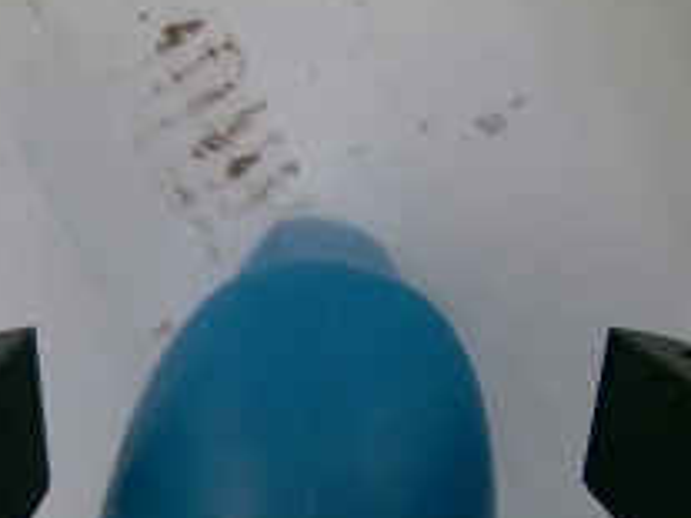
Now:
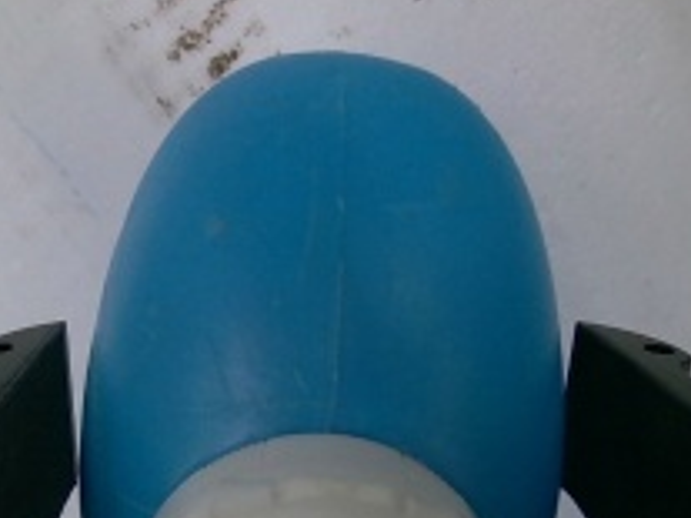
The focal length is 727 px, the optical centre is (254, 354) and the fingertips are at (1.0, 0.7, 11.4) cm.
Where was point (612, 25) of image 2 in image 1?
[601, 173]
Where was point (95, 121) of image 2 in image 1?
[118, 203]
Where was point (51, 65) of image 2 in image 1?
[84, 147]
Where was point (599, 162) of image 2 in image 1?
[577, 293]
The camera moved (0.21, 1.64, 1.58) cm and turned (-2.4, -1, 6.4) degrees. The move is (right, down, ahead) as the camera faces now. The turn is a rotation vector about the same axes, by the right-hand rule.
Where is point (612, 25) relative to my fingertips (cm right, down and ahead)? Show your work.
Same point in image 1: (601, 173)
Lens distortion: small
Corrected for the turn = (601, 173) rotated by (2.4, 1, -6.4) degrees = (597, 99)
Shift in y = 99 - 25 = 74 px
Pixels from centre = 99 - 354 = -255 px
Depth = (focal length * move down - pixels from centre * move ahead) / shift = (727 * 1.64 - (-255) * 1.58) / 74 = (1192.28 - (-402.9)) / 74 = 1595.18 / 74 = 21.6 cm
Right of the camera = (x - centre x) * depth / focal length = (612 - 254) * 21.6 / 727 = 10.6 cm
Down from the camera = (y - centre y) * depth / focal length = (25 - 354) * 21.6 / 727 = -9.8 cm
From the fingertips = (right, down, depth) - fingertips = (10.6, -9.8, 21.6) - (1.0, 0.7, 11.4) = (9.6, -10.5, 10.2) cm
Between the fingers? no
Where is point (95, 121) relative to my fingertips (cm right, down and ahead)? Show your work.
Same point in image 1: (118, 203)
Lens distortion: small
Corrected for the turn = (118, 203) rotated by (2.4, 1, -6.4) degrees = (112, 187)
Shift in y = 187 - 121 = 66 px
Pixels from centre = 187 - 354 = -167 px
Depth = (focal length * move down - pixels from centre * move ahead) / shift = (727 * 1.64 - (-167) * 1.58) / 66 = (1192.28 - (-263.86)) / 66 = 1456.14 / 66 = 22.1 cm
Right of the camera = (x - centre x) * depth / focal length = (95 - 254) * 22.1 / 727 = -4.8 cm
Down from the camera = (y - centre y) * depth / focal length = (121 - 354) * 22.1 / 727 = -7.1 cm
From the fingertips = (right, down, depth) - fingertips = (-4.8, -7.1, 22.1) - (1.0, 0.7, 11.4) = (-5.8, -7.8, 10.7) cm
Between the fingers? no
